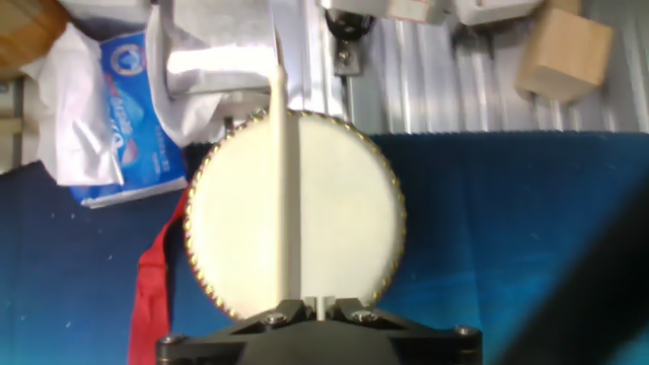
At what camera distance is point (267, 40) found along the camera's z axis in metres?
0.439

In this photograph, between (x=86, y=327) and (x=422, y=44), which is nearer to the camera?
(x=86, y=327)

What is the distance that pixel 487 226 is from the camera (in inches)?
17.90

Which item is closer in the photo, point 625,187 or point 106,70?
point 106,70

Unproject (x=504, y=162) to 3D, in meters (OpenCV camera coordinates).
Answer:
(0.179, -0.016, 0.466)

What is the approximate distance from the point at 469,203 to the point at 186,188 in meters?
0.277

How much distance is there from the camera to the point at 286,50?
0.470 m

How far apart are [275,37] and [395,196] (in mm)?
210

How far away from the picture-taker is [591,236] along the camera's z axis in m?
0.461

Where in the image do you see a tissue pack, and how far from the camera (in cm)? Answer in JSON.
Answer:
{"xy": [115, 112], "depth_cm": 39.6}

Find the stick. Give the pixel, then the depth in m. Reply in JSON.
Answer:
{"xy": [278, 193], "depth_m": 0.327}

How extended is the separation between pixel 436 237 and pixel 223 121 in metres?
0.238

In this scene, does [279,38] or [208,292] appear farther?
[279,38]

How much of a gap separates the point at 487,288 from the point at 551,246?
7.8 cm

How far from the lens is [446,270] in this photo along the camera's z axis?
44.5 centimetres

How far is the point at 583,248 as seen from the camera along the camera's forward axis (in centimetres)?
45.8

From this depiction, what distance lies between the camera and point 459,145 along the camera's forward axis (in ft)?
1.528

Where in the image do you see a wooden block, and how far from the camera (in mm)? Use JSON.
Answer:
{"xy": [563, 53], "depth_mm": 426}

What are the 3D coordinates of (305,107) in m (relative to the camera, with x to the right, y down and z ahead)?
(-0.022, -0.071, 0.463)

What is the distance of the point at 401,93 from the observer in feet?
1.552
